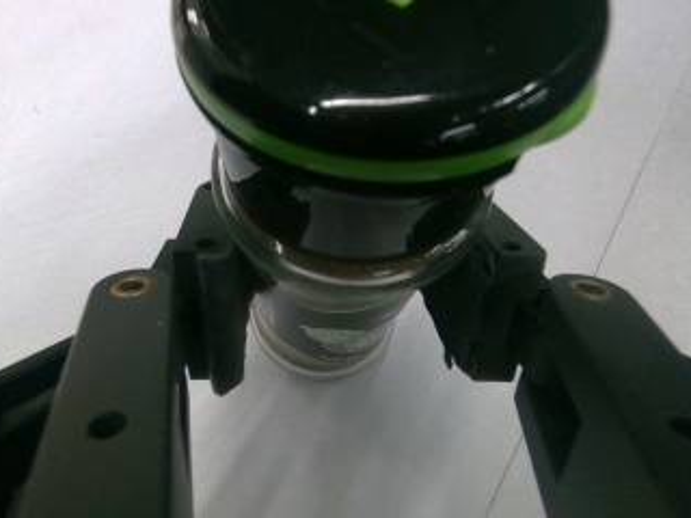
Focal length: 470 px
Q1. Need the closer of point (329, 471) and point (242, 214) to the camera. Answer in a sentence.
A1. Out of point (329, 471) and point (242, 214), closest to the camera is point (242, 214).

Q2. How far back from the lens is point (279, 465)? Answer in a sentence.
A2. In this image, the depth of point (279, 465) is roughly 123 millimetres.

Q3. Out of point (85, 89) and point (517, 305), which one is the farther away? Answer in a sentence.
A3. Between point (85, 89) and point (517, 305), the greater distance from the camera belongs to point (85, 89).

Q4. Point (594, 404) — depth? Answer in a sentence.
A4. Point (594, 404) is at a depth of 53 millimetres.

